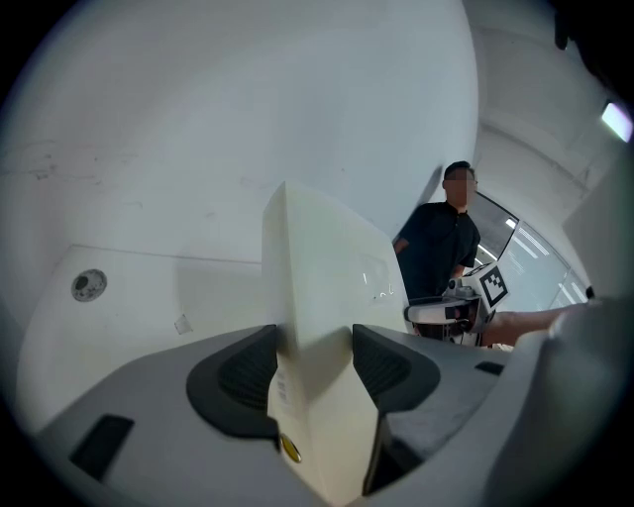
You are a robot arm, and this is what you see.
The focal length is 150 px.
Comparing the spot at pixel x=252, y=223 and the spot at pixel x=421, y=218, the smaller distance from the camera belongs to the spot at pixel x=252, y=223.
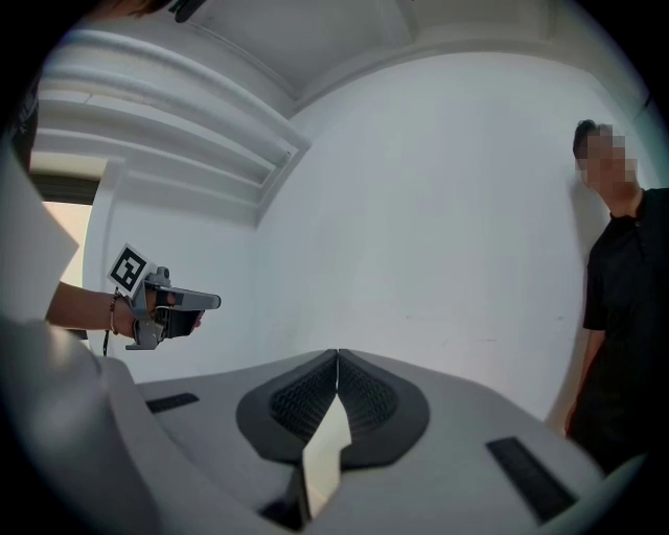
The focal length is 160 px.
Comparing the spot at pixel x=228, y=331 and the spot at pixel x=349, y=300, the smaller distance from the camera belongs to the spot at pixel x=349, y=300.
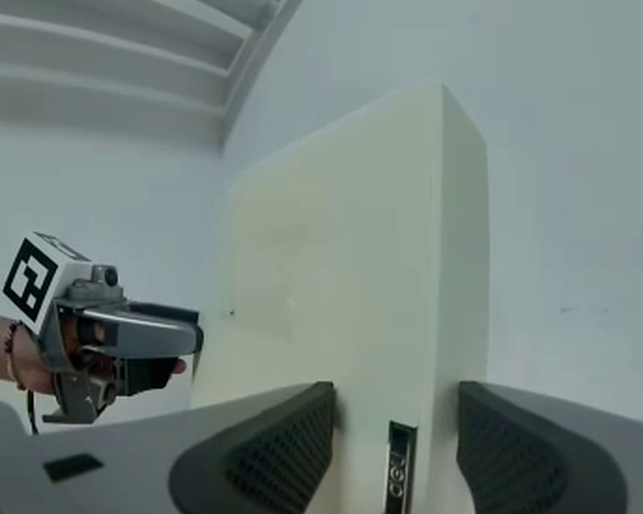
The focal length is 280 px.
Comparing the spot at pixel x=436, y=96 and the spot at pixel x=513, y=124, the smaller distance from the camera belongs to the spot at pixel x=436, y=96.
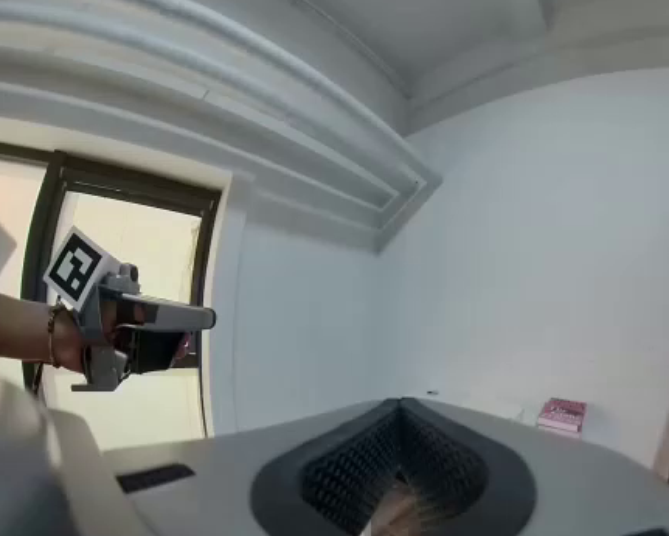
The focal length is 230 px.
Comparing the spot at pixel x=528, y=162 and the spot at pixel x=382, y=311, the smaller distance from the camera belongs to the spot at pixel x=528, y=162.
